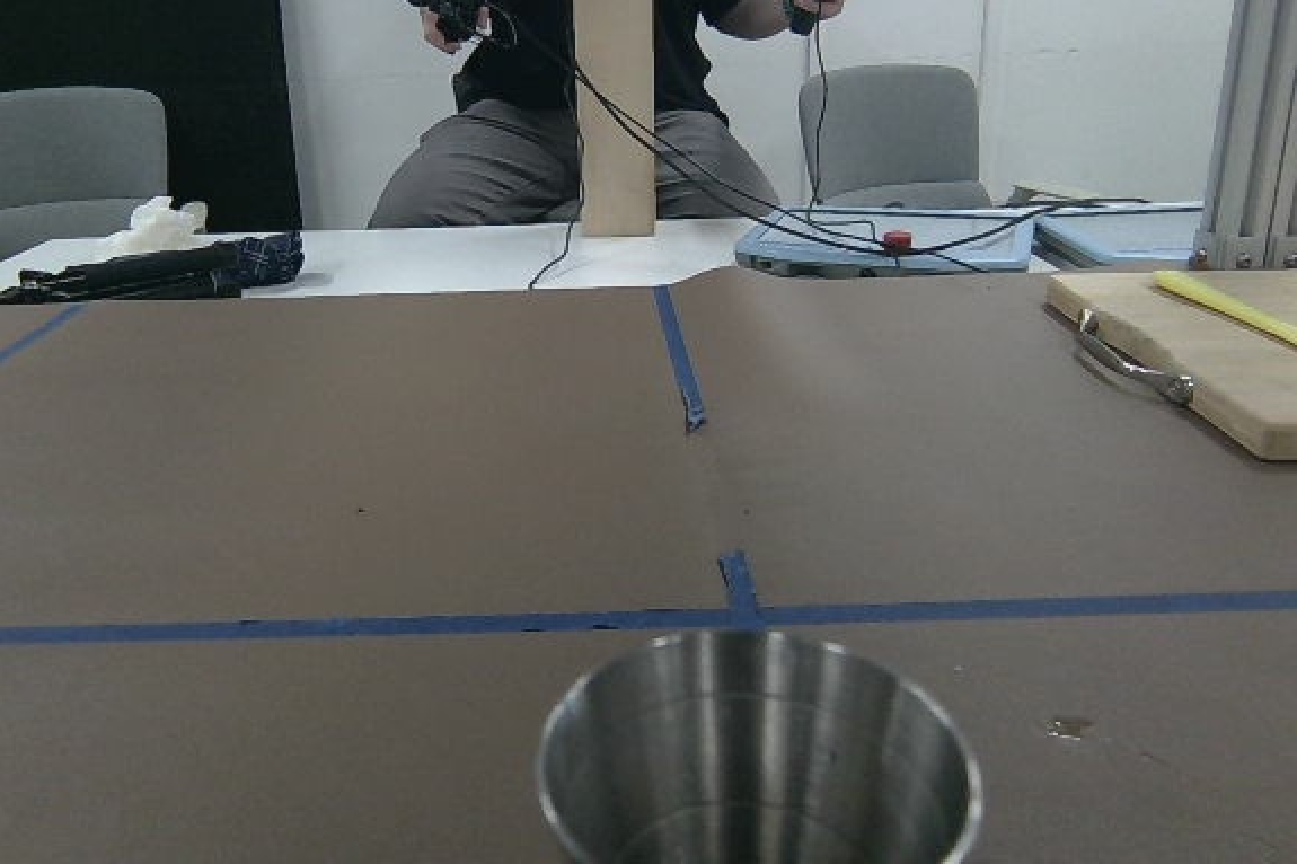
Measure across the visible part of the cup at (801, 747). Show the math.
Physical size ≈ 4.9 cm
Opposite edges: (540, 747), (966, 747)
Size in the image = 966 - 540 = 426 px
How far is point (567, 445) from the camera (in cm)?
47.9
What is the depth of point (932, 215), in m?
1.226
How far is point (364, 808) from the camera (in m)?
0.271
